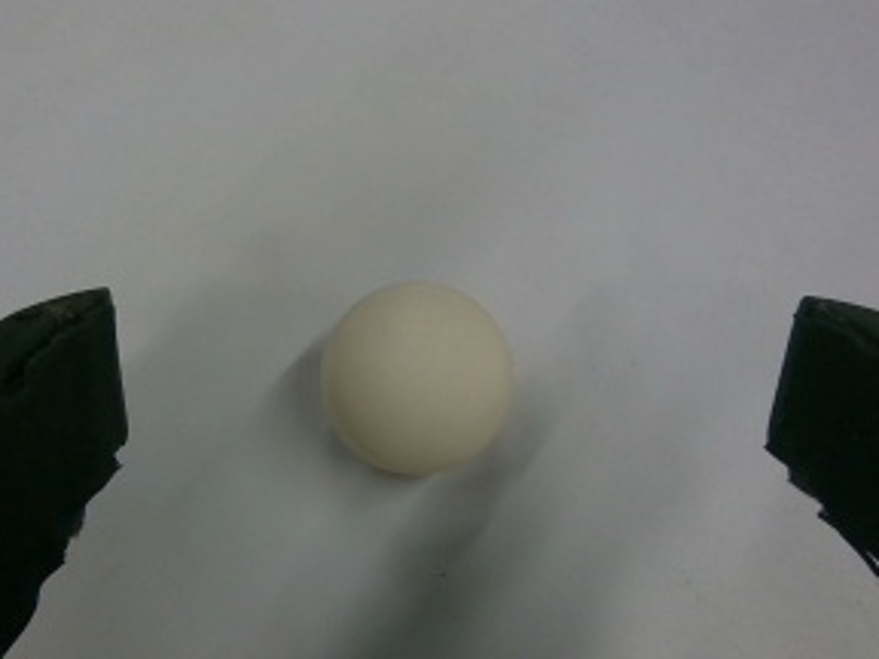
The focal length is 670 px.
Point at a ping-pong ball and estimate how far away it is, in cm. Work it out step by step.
Pixel: (419, 376)
Opposite edges: (321, 379), (511, 379)
Span in pixels = 511 − 321 = 190 px
Real span ≈ 3.8 cm
Depth = focal length × real span ÷ span in pixels = 670 × 3.8 ÷ 190 = 13.4 cm
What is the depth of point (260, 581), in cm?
14.0
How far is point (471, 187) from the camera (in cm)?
19.0
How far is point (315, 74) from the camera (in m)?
0.211
